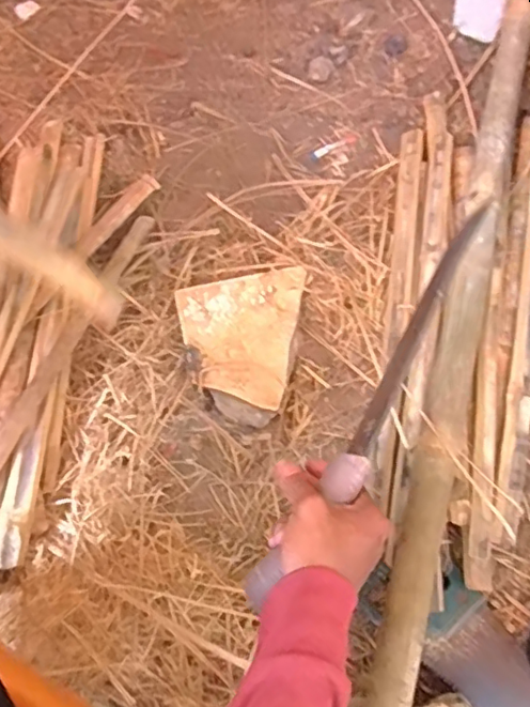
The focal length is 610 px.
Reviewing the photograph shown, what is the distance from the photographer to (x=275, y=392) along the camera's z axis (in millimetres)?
671

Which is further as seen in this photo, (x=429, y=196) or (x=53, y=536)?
(x=429, y=196)

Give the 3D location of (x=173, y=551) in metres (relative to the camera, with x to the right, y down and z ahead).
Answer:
(-0.096, 0.208, 0.645)

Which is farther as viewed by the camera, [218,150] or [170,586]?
[218,150]

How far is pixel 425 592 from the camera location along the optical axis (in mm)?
559

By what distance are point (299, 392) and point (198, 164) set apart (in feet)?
1.04

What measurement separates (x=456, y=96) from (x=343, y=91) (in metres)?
0.15

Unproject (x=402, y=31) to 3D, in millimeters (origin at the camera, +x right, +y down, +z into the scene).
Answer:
(187, -439, 829)

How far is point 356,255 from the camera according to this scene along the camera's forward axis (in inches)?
28.89

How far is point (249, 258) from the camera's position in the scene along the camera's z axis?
2.416 feet

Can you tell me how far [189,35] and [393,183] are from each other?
35.3cm

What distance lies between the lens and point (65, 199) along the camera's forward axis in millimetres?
685

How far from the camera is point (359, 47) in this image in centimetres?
82.2

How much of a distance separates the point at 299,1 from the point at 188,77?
0.633 feet

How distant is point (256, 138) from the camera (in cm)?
77.6

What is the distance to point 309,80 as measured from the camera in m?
0.81

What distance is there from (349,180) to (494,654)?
21.79 inches

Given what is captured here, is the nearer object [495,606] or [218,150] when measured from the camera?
[495,606]

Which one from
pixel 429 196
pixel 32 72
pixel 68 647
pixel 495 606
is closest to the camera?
pixel 68 647

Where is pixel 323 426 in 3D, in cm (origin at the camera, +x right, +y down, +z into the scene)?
(6.6, 8.2, 69.5)

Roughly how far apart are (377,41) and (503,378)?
487mm

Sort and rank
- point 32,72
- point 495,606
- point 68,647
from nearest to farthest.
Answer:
point 68,647 → point 495,606 → point 32,72

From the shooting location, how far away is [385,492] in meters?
0.64
